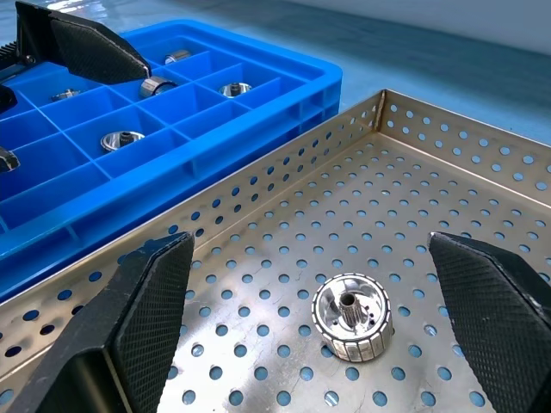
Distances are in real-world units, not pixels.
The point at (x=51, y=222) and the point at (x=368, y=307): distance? ~15cm
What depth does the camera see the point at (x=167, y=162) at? Approximately 18cm.
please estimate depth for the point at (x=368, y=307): 16cm.
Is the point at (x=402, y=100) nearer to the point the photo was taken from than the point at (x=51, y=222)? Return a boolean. false
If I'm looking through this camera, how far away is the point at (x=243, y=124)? I'd say 20cm.
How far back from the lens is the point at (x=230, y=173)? Looks like 22cm.
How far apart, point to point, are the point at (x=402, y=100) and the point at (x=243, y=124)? Estimated: 14cm.
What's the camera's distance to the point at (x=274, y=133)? I'd estimate 23cm.
